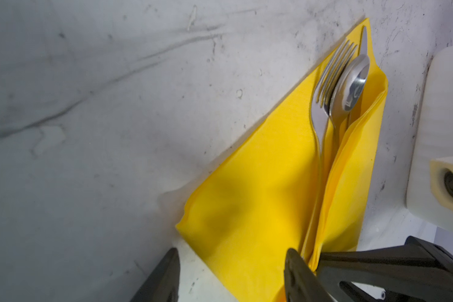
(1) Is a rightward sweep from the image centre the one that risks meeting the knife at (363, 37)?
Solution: yes
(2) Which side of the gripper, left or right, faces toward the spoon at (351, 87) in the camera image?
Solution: right
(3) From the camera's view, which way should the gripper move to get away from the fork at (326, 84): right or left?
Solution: left
